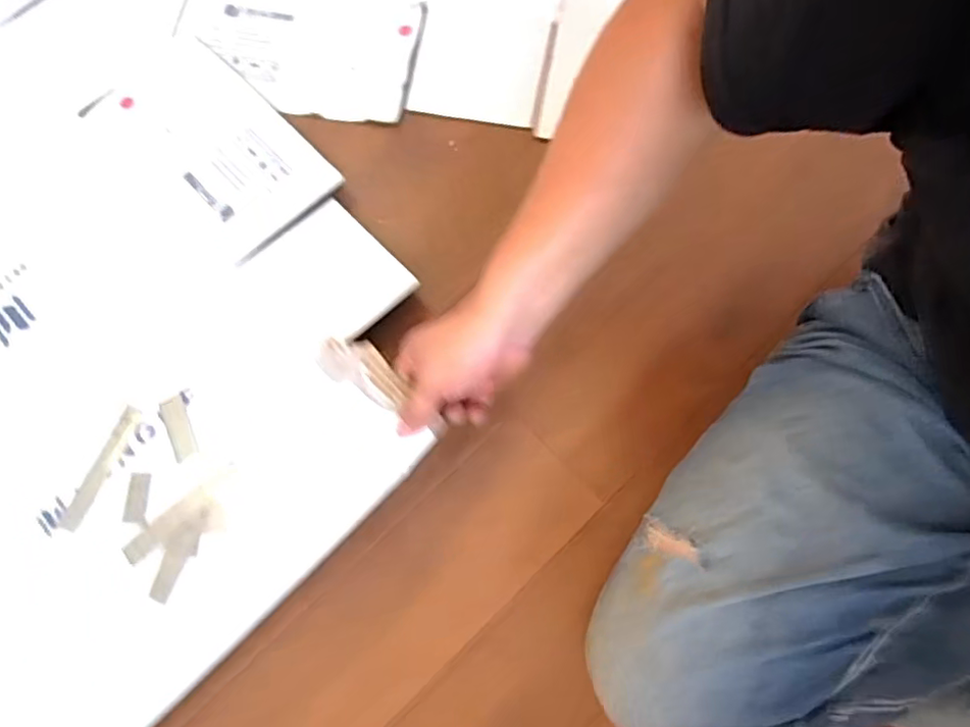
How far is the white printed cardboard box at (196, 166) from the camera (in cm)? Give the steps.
Endpoints: (129, 71), (282, 233)
Real size: about 23.0 cm
Apparent size = sqrt((282 - 129)^2 + (233 - 71)^2) = 223 px
Focal length: about 600 px
Depth = focal length * real size / apparent size = 600 * 23.0 / 223 = 61.9 cm
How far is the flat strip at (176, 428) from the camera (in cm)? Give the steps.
Endpoints: (170, 398), (192, 456)
Real size: about 5.6 cm
Apparent size = sqrt((192 - 170)^2 + (456 - 398)^2) = 62 px
Depth = focal length * real size / apparent size = 600 * 5.6 / 62 = 54.2 cm
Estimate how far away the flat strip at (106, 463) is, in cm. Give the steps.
Endpoints: (138, 410), (64, 529)
Real size: about 12.8 cm
Apparent size = sqrt((138 - 64)^2 + (529 - 410)^2) = 140 px
Depth = focal length * real size / apparent size = 600 * 12.8 / 140 = 54.9 cm
